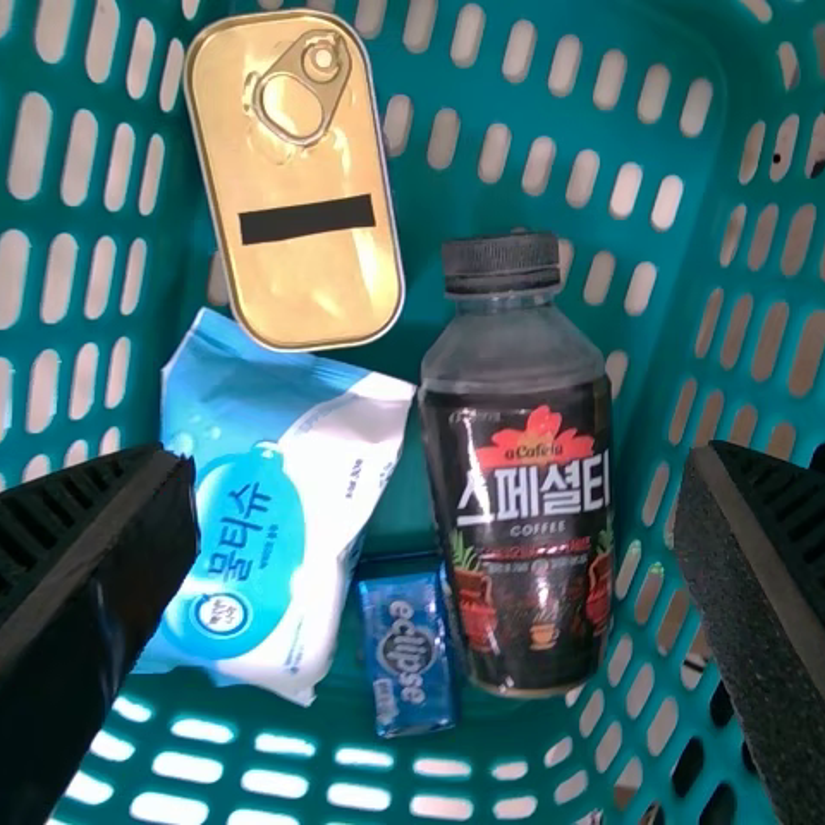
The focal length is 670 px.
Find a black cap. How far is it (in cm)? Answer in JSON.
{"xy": [495, 265], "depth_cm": 21.5}
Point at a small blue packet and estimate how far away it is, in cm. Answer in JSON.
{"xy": [408, 657], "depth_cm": 28.0}
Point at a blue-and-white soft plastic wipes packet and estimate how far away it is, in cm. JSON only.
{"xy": [294, 433], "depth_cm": 23.1}
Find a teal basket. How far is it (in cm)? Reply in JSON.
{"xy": [683, 136], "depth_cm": 26.2}
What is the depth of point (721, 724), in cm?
20.4
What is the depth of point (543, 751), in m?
0.29
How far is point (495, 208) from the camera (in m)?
0.26
